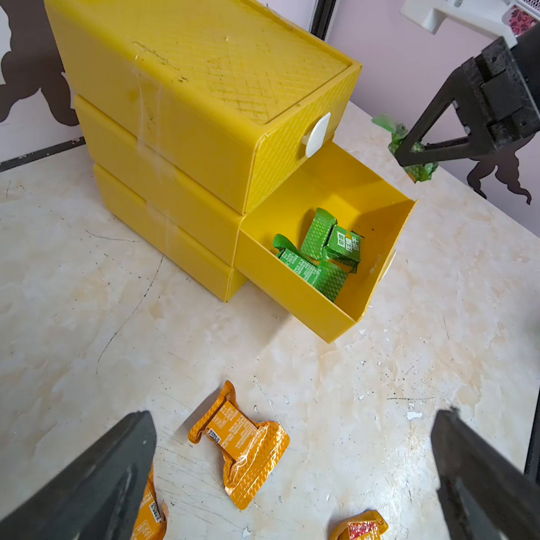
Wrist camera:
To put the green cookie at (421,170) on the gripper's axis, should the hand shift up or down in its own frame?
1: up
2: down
1

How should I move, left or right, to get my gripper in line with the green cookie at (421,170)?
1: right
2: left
1

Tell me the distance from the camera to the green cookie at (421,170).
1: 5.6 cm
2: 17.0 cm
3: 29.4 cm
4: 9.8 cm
3

